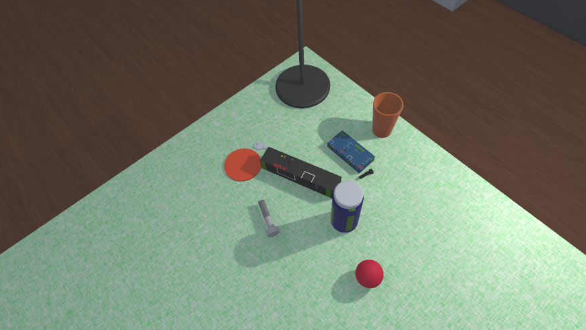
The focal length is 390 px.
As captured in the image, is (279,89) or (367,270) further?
(279,89)

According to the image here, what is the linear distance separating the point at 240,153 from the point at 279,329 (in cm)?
43.0

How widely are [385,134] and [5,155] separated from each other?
2179mm

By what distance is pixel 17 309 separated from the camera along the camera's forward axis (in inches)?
32.24

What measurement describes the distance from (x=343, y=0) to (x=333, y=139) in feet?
6.555

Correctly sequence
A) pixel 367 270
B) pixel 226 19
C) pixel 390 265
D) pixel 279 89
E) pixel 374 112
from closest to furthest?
pixel 367 270
pixel 390 265
pixel 374 112
pixel 279 89
pixel 226 19

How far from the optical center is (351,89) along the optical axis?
1.068 metres

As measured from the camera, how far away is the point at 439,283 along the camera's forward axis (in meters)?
0.797

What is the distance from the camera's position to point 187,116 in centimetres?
221.1

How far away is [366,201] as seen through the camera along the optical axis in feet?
2.945

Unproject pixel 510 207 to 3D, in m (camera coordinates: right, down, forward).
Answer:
(0.492, 0.095, 0.871)

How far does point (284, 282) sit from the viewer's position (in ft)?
2.675

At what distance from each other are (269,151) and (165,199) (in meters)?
0.278

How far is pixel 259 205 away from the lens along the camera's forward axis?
0.888 meters

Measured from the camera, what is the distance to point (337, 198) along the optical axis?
0.747 metres

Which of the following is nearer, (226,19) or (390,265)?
(390,265)

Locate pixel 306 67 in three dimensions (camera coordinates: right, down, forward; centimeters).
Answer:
(3.9, -27.6, 109.5)
